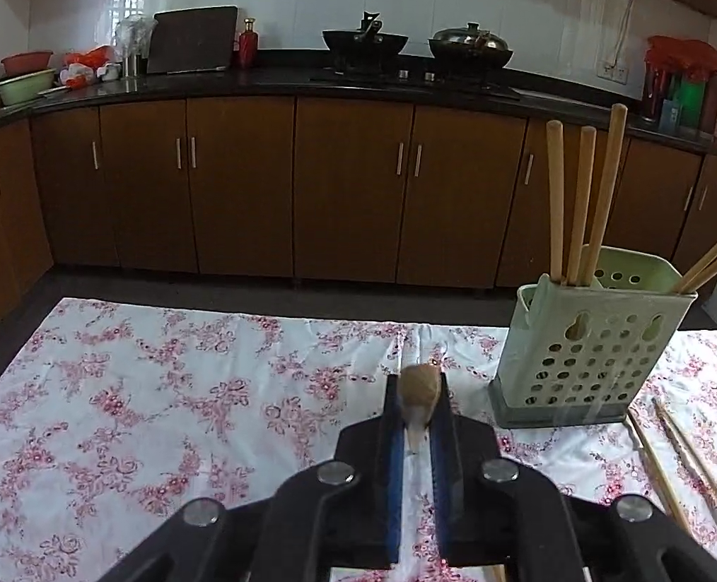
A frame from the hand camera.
What is the depth value of the spot at pixel (131, 373) in m? About 0.363 metres.
What's the camera depth reading for the flowered tablecloth located at (134, 428) in m? The flowered tablecloth located at (134, 428) sits about 0.312 metres away.
Give the 3D distance separating the spot at pixel (255, 497) and the flowered tablecloth located at (134, 428). (Unit: m) I'd say 0.123 metres.
